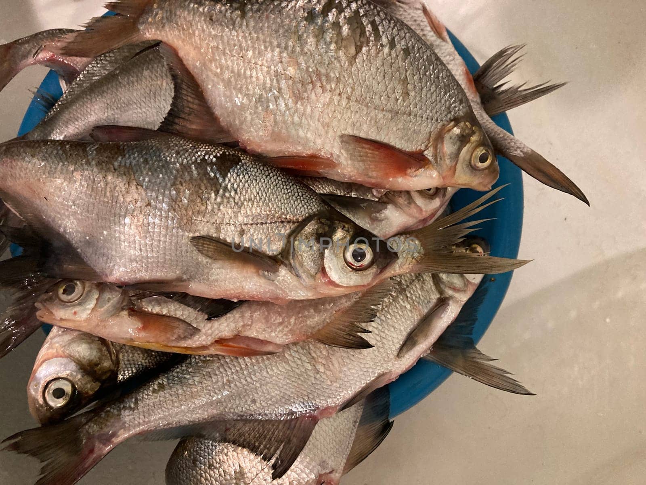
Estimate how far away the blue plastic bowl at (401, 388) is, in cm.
38.8
